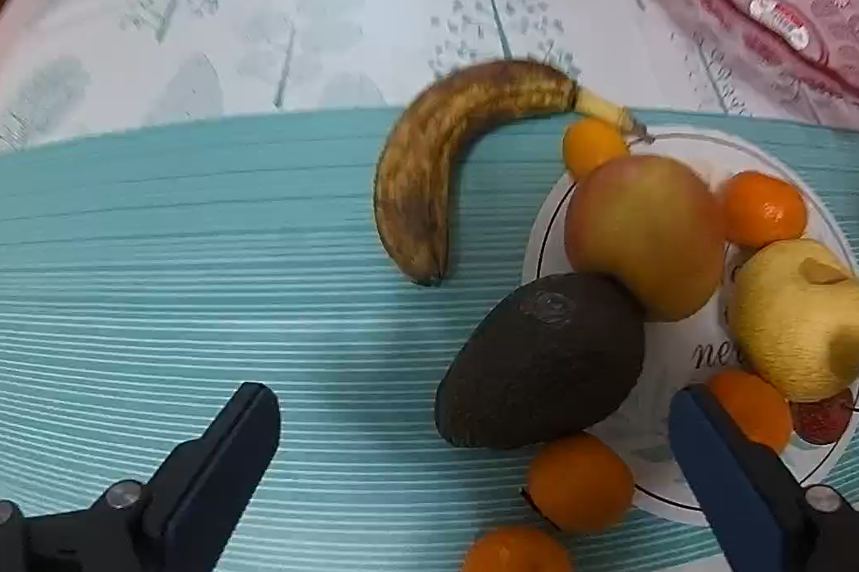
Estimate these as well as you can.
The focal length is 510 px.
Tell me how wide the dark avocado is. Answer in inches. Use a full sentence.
The breadth of the dark avocado is about 2.9 in.
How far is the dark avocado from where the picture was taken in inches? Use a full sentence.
The camera sees the dark avocado at a depth of 6.3 in.
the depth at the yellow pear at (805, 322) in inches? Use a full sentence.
The yellow pear at (805, 322) lies at roughly 6.3 in from the camera.
